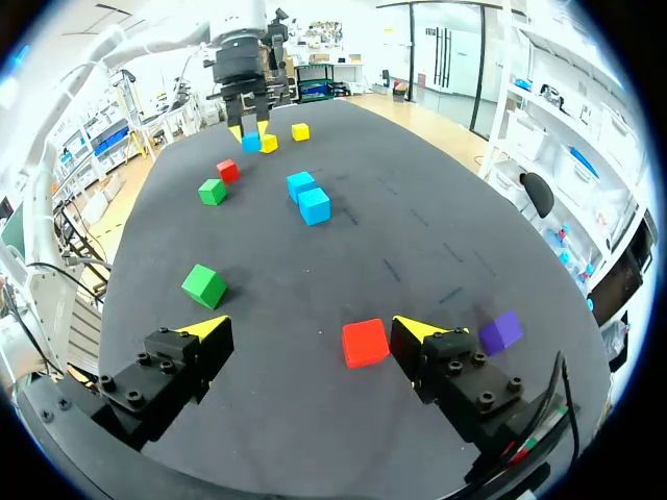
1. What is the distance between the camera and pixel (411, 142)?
roughly 43 cm
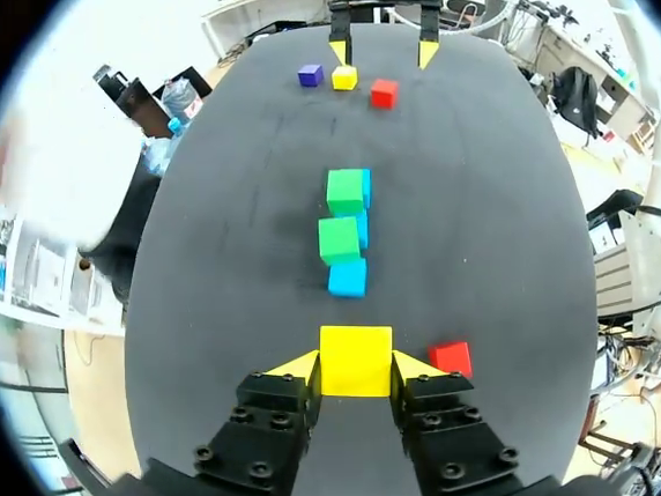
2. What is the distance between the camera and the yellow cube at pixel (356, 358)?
roughly 10 cm
